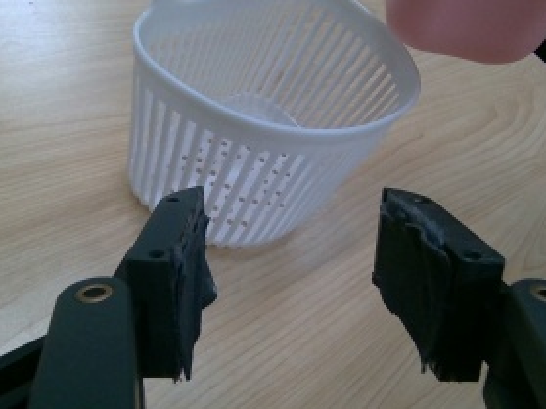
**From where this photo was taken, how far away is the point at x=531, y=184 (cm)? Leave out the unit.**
40.3

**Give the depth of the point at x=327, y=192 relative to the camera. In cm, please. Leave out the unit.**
20.8

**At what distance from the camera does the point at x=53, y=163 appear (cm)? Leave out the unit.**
21.0

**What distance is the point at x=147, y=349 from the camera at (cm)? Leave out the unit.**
7.6

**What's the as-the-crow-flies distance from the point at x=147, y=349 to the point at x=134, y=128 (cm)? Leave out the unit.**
12.3

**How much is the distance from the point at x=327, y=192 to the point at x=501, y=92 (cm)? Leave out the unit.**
39.5

